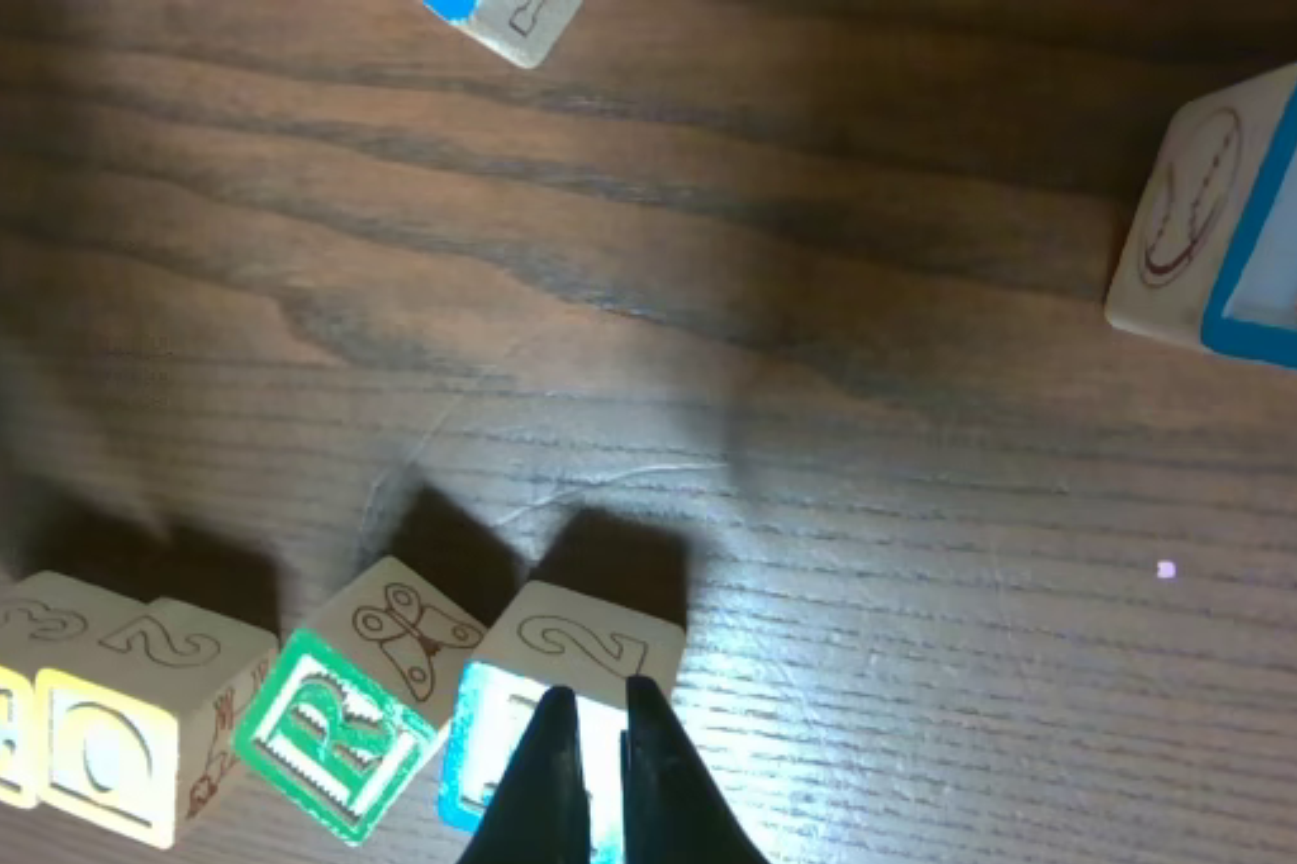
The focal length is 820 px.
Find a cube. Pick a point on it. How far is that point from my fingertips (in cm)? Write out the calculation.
Where the fingertips would meet: pixel (575, 754), depth ≈ 9.5 cm
Cube: pixel (1257, 262), depth ≈ 8.4 cm
Forward = object depth - fingertip depth = 8.4 - 9.5 = -1.1 cm
Right of the fingertips ≈ 7.1 cm
Down from the fingertips ≈ -5.5 cm
Distance = √(forward² + right² + down²) = √((-1.1)² + 7.1² + (-5.5)²) = 9.0 cm
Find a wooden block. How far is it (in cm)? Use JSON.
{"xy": [571, 642], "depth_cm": 12.8}
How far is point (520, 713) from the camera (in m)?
0.118
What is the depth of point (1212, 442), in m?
0.115
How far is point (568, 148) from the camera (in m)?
0.128
